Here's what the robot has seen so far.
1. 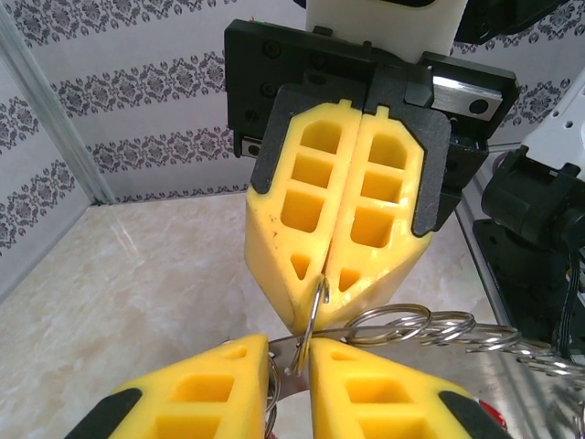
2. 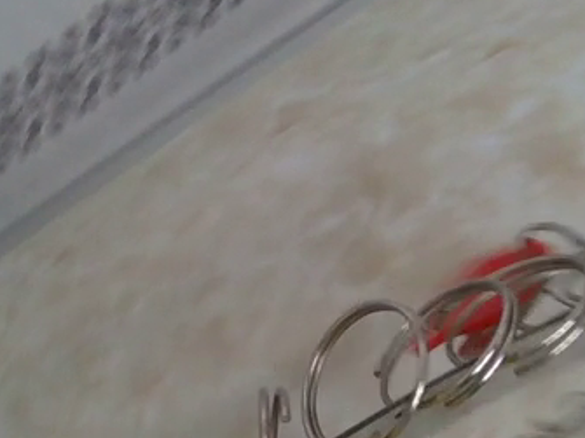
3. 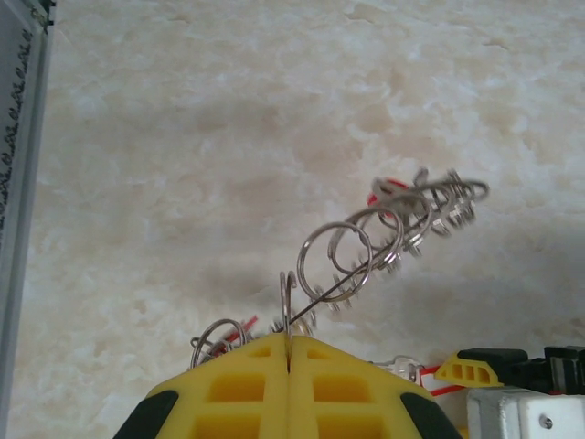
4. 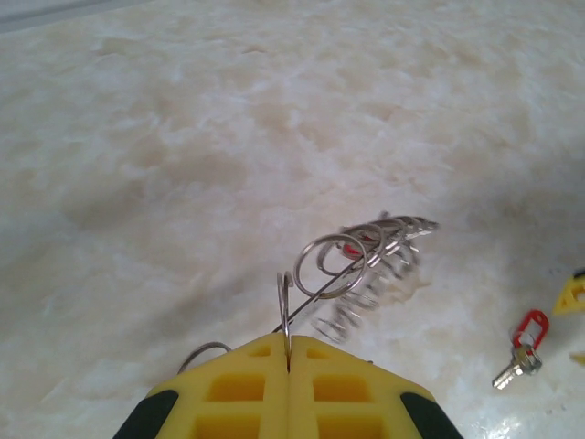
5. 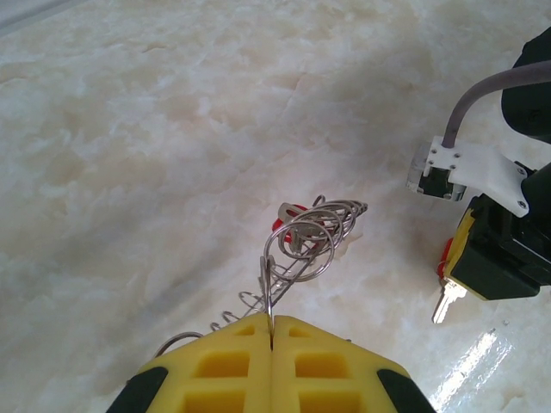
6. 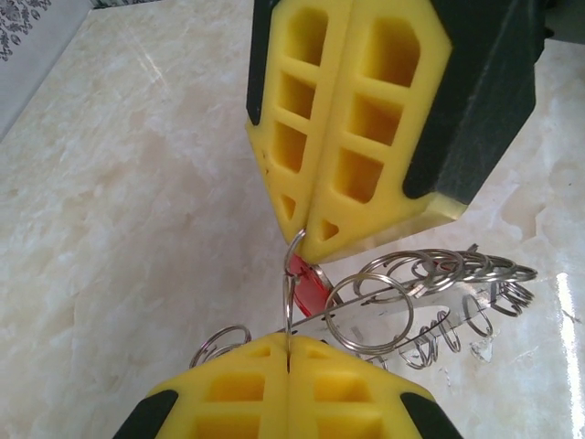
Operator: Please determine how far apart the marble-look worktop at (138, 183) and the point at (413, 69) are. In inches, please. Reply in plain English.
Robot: Straight-line distance, the marble-look worktop at (138, 183) to the point at (413, 69): 14.7 in.
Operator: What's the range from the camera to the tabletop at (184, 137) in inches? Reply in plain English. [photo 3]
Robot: The tabletop at (184, 137) appears at a camera distance of 14.7 in.
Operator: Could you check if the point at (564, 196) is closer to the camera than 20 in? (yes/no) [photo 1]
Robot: yes
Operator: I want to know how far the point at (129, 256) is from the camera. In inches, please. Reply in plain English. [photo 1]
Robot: The estimated depth of the point at (129, 256) from the camera is 23.7 in.
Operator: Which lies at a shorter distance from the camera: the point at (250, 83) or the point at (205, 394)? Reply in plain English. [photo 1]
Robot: Comparing the point at (250, 83) with the point at (205, 394), the nearer to the camera is the point at (205, 394).
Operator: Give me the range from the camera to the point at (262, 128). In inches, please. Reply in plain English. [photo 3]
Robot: The point at (262, 128) appears at a camera distance of 14.8 in.
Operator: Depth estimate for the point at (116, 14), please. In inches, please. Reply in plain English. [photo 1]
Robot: Seen from the camera, the point at (116, 14) lies at a depth of 23.6 in.
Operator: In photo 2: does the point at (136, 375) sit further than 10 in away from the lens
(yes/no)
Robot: yes
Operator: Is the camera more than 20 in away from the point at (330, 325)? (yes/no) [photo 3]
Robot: no
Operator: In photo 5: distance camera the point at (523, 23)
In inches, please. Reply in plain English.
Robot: The point at (523, 23) lies at roughly 18.4 in from the camera.
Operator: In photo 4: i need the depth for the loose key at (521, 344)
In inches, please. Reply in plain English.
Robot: The distance from the camera to the loose key at (521, 344) comes out to 12.8 in.
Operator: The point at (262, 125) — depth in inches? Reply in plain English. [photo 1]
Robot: Looking through the camera, the point at (262, 125) is about 5.7 in away.
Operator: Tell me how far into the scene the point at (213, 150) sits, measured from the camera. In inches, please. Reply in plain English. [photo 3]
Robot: Looking through the camera, the point at (213, 150) is about 14.5 in away.
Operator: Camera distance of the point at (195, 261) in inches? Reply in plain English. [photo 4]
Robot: Relative to the camera, the point at (195, 261) sits at a depth of 12.5 in.
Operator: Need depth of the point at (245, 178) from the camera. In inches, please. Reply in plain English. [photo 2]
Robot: Measured from the camera, the point at (245, 178) is 20.6 in away.
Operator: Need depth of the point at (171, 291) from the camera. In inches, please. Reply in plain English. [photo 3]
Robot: The point at (171, 291) sits 12.9 in from the camera.
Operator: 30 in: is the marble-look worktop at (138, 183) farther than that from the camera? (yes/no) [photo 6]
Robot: no
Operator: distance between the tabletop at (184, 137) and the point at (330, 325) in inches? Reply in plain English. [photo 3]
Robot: Going straight from the tabletop at (184, 137) to the point at (330, 325) covers 9.4 in.
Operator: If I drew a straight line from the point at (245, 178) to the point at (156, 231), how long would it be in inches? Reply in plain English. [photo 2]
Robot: distance from the point at (245, 178) to the point at (156, 231) is roughly 3.2 in
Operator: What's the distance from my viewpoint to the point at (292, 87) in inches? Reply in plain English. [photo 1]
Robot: The camera is separated from the point at (292, 87) by 4.3 in.
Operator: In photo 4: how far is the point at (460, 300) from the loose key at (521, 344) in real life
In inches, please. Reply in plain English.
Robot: A straight line from the loose key at (521, 344) to the point at (460, 300) would be 2.6 in long.
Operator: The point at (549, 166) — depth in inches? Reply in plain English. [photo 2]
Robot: The point at (549, 166) lies at roughly 17.1 in from the camera.
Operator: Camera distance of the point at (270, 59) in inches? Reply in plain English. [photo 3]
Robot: Seen from the camera, the point at (270, 59) lies at a depth of 15.9 in.
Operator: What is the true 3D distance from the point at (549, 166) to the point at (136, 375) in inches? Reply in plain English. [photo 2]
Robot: The distance of the point at (549, 166) from the point at (136, 375) is about 12.0 in.
